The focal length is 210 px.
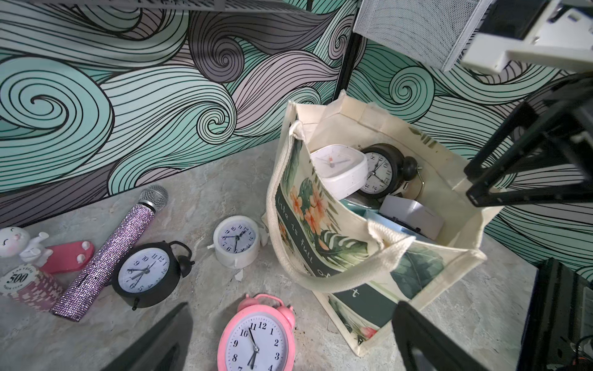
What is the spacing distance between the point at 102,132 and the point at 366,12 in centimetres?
68.2

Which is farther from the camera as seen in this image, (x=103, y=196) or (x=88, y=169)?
(x=103, y=196)

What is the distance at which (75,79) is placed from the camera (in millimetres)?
346

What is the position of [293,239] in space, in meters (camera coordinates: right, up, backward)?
(0.002, -0.066, -0.295)

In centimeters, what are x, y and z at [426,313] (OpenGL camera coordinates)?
(24.5, -21.3, -38.1)

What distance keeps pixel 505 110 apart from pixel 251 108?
0.630 meters

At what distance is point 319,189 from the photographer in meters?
0.206

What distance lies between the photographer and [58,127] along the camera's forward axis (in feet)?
1.195

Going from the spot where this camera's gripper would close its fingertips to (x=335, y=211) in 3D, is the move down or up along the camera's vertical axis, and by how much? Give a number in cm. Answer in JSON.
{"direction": "up", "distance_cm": 3.1}

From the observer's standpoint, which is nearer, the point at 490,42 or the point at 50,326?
the point at 490,42

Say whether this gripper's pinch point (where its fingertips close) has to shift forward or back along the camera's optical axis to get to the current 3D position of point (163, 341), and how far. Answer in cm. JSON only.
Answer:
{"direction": "back", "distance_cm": 2.4}

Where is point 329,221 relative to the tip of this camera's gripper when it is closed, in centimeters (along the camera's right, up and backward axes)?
(3.6, 2.1, -11.2)

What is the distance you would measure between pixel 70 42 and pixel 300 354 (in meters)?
0.572

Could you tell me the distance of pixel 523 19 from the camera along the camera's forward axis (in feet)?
0.485

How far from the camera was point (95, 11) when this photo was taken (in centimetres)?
31.9

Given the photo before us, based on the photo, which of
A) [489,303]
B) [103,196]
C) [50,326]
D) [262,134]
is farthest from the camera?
[262,134]

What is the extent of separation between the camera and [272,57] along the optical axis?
550mm

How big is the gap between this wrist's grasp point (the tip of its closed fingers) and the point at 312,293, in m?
0.309

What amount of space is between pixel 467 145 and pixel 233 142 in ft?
2.143

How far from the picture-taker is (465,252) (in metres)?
0.162

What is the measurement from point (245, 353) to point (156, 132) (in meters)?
0.455

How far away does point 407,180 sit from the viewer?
1.086 ft

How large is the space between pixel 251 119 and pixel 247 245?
1.229ft

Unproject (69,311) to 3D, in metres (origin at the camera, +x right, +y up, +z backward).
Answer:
(-0.317, -0.161, -0.294)

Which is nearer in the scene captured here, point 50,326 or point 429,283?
point 429,283

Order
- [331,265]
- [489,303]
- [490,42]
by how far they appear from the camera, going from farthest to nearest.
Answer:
[489,303]
[331,265]
[490,42]

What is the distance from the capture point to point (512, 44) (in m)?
0.153
